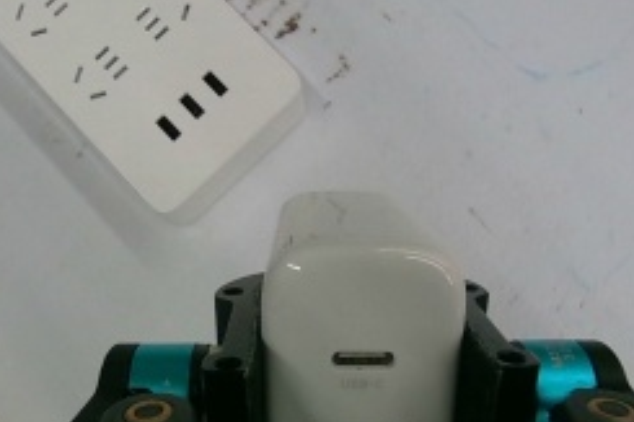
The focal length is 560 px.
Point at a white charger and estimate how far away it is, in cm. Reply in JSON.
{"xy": [366, 288], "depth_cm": 8.1}
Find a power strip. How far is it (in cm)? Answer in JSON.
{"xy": [166, 81], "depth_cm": 24.6}
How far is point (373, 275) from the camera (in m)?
0.08
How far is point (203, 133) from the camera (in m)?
0.24
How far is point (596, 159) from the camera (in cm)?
25.7
